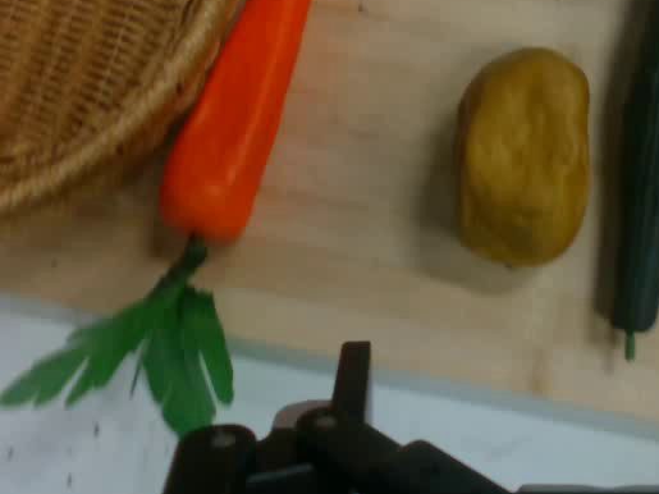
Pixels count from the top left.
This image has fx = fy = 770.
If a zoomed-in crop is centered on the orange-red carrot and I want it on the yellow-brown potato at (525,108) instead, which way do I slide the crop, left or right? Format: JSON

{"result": "right"}

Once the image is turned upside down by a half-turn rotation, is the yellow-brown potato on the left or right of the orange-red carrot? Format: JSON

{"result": "left"}

